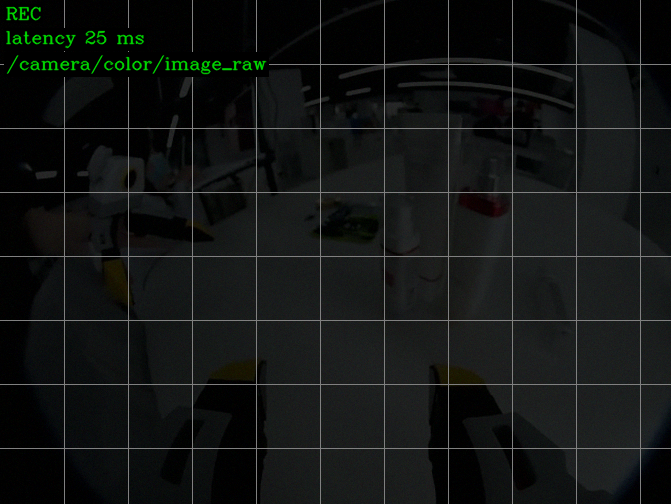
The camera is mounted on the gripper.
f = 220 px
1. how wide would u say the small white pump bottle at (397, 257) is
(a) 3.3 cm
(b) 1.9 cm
a
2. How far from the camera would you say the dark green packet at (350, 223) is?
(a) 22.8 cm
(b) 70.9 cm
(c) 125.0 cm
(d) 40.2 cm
d
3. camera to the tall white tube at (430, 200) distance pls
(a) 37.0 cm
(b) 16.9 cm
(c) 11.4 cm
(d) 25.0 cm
b
